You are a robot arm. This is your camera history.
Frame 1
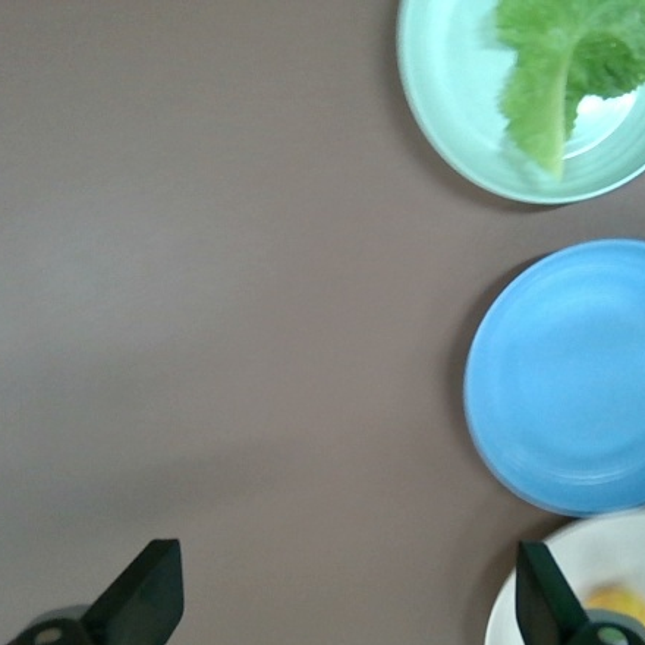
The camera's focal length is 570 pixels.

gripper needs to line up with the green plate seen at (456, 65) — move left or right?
Right
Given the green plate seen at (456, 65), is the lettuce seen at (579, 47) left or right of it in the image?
Right
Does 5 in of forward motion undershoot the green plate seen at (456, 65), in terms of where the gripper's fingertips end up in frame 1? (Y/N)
Y
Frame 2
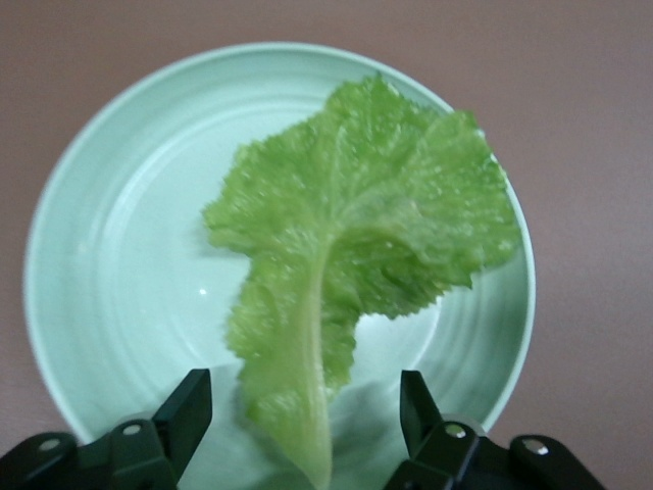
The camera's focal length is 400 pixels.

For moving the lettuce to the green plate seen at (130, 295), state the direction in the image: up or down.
Down
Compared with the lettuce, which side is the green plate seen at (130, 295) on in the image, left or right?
Left
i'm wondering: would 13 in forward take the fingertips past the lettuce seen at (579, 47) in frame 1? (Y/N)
Y
